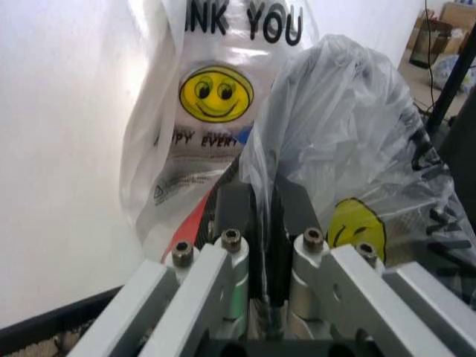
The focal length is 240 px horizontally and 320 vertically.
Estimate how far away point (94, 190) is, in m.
0.381
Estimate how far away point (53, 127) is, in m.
0.318
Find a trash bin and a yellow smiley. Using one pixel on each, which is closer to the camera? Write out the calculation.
Trash bin: at (440, 30), depth ≈ 288.4 cm
Yellow smiley: at (217, 94), depth ≈ 37.4 cm
Comparison: 37.4 < 288.4
Closer: yellow smiley
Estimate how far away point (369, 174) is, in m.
0.185
